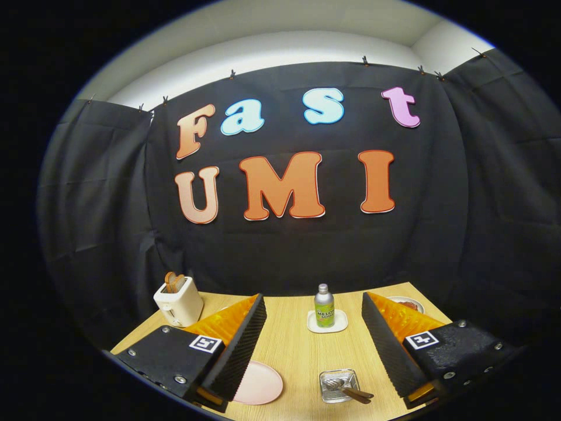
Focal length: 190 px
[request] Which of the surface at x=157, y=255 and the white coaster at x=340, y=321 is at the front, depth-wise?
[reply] white coaster at x=340, y=321
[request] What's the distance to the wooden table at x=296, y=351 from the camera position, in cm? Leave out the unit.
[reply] 40.6
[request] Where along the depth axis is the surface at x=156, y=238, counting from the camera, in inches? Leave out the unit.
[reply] 38.8
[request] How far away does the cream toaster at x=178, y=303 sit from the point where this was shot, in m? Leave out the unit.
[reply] 0.507
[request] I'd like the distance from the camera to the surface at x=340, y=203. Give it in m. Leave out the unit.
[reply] 0.766
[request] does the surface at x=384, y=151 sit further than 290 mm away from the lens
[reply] Yes
